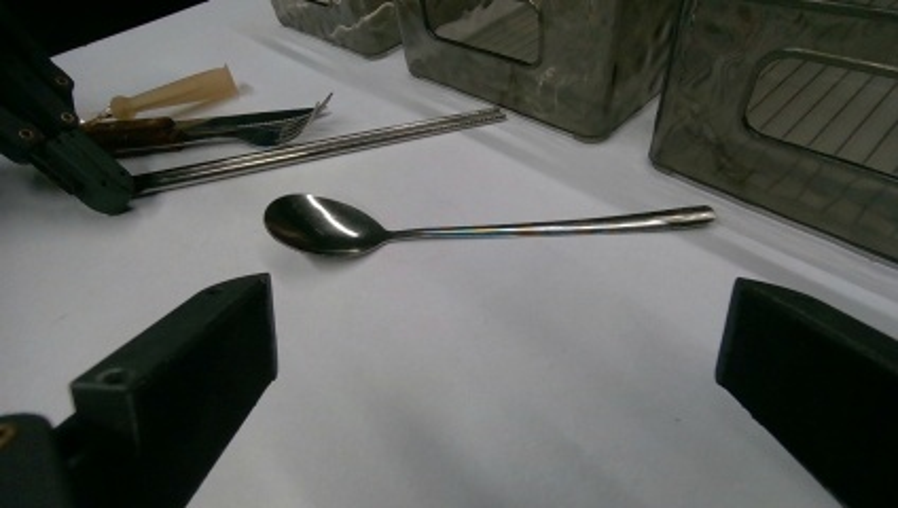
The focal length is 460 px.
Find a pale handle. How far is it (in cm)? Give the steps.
Pixel: (210, 85)
Edge pixels: (111, 110), (232, 80)
Apparent size = √((232 − 111)² + (110 − 80)²) = 125 px
Actual size ≈ 8.1 cm
Depth = focal length × actual size / apparent size = 460 × 8.1 / 125 = 29.8 cm
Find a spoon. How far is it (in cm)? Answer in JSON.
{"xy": [312, 223], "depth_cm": 19.4}
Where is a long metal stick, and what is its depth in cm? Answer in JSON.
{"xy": [153, 183], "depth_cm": 25.8}
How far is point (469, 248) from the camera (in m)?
0.191
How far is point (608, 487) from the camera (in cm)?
12.3
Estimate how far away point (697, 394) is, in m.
0.136
